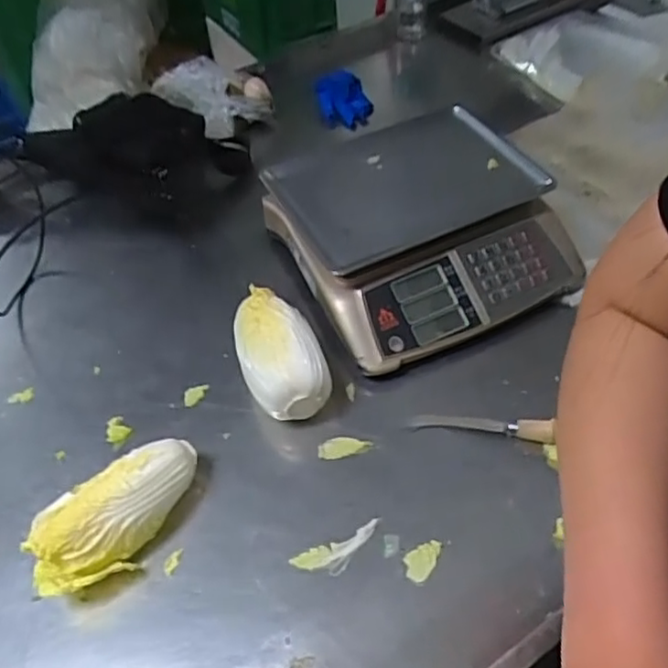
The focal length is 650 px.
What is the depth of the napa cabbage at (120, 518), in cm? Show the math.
Opposite edges: (33, 574), (197, 466)
True span ≈ 19.8 cm
Apparent span = √((197 - 33)² + (574 - 466)²) = 196 px
Distance from the camera = focal length · true span / apparent span = 650 · 19.8 / 196 = 65.7 cm
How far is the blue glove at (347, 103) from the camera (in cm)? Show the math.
Opposite edges: (326, 74), (355, 129)
True span ≈ 8.8 cm
Apparent span = √((355 - 326)² + (129 - 74)²) = 62 px
Distance from the camera = focal length · true span / apparent span = 650 · 8.8 / 62 = 92.3 cm
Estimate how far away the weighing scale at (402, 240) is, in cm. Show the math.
Opposite edges: (305, 281), (554, 178)
True span ≈ 33.5 cm
Apparent span = √((554 - 305)² + (281 - 178)²) = 269 px
Distance from the camera = focal length · true span / apparent span = 650 · 33.5 / 269 = 80.9 cm
